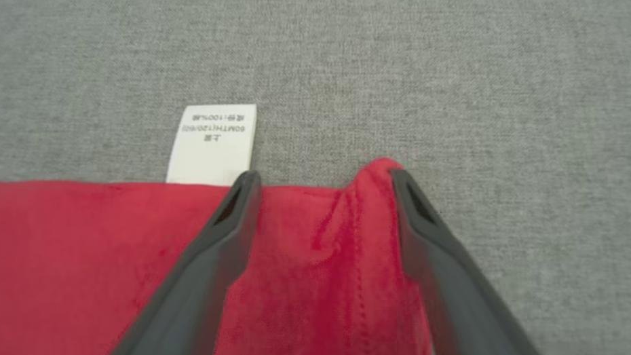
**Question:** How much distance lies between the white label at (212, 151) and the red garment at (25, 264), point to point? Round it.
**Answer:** ~7 cm

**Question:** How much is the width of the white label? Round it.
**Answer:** ~3 cm

